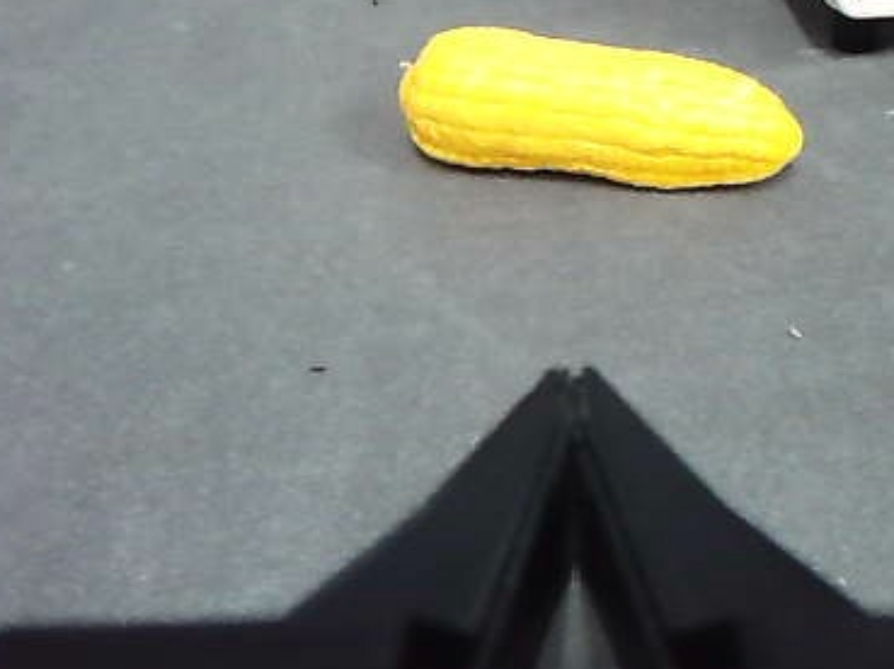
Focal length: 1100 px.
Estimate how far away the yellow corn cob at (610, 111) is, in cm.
36.7
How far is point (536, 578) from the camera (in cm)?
9.5
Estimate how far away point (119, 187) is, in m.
0.38
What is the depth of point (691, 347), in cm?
30.4
